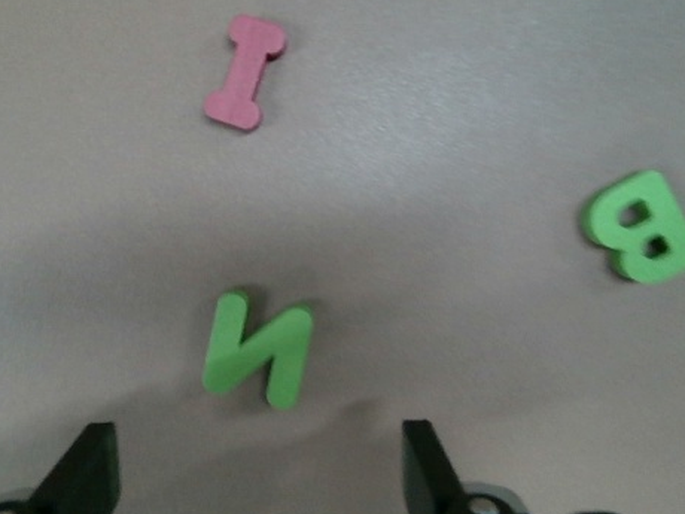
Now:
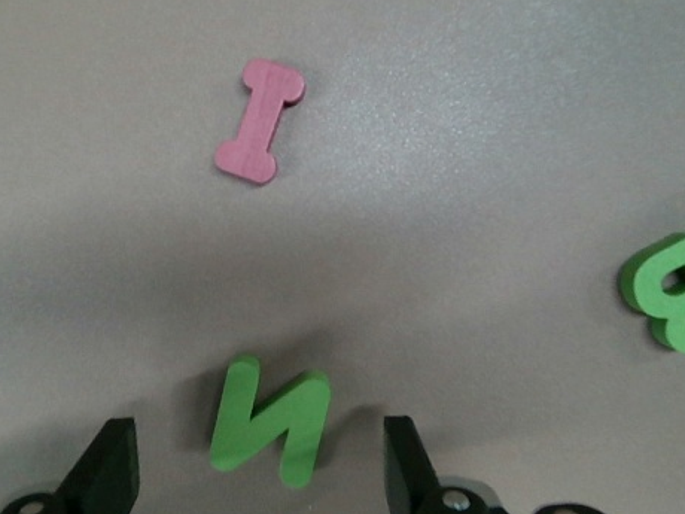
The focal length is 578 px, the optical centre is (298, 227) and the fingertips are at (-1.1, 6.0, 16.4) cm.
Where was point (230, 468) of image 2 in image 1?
[221, 393]
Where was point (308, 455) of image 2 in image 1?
[293, 378]
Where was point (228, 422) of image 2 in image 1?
[219, 347]
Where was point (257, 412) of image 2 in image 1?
[245, 339]
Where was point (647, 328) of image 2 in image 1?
[605, 260]
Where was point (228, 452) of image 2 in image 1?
[220, 375]
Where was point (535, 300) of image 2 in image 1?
[502, 236]
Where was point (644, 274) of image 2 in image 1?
[602, 209]
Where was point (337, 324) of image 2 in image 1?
[321, 270]
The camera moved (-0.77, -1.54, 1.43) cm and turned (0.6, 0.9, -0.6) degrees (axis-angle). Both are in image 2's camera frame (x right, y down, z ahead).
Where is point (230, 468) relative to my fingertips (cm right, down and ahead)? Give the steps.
Same point in image 1: (221, 393)
Lens distortion: small
With the camera's turn undone = (221, 393) rotated by (-0.6, -0.9, 0.6) degrees = (210, 399)
Disparity in y = 399 - 468 = -69 px
Pixels from centre = 399 - 227 = 172 px
Depth = (focal length * move down - pixels from centre * move ahead) / disparity = (578 * (-1.54) - 172 * 1.43) / (-69) = (-890.12 - 245.96) / (-69) = -1136.08 / (-69) = 16.5 cm
Right of the camera = (x - centre x) * depth / focal length = (230 - 298) * 16.5 / 578 = -1.9 cm
Down from the camera = (y - centre y) * depth / focal length = (468 - 227) * 16.5 / 578 = 6.9 cm
Offset = (right, down, depth) - fingertips = (-1.9, 6.9, 16.5) - (-1.1, 6.0, 16.4) = (-0.8, 0.9, 0.1) cm
Between the fingers? yes
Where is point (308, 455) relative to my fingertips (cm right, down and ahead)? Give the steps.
Same point in image 1: (293, 378)
Lens distortion: small
With the camera's turn undone = (293, 378) rotated by (-0.6, -0.9, 0.6) degrees = (282, 384)
Disparity in y = 384 - 455 = -71 px
Pixels from centre = 384 - 227 = 157 px
Depth = (focal length * move down - pixels from centre * move ahead) / disparity = (578 * (-1.54) - 157 * 1.43) / (-71) = (-890.12 - 224.51) / (-71) = -1114.63 / (-71) = 15.7 cm
Right of the camera = (x - centre x) * depth / focal length = (308 - 298) * 15.7 / 578 = 0.3 cm
Down from the camera = (y - centre y) * depth / focal length = (455 - 227) * 15.7 / 578 = 6.2 cm
Offset = (right, down, depth) - fingertips = (0.3, 6.2, 15.7) - (-1.1, 6.0, 16.4) = (1.4, 0.2, -0.7) cm
Between the fingers? yes
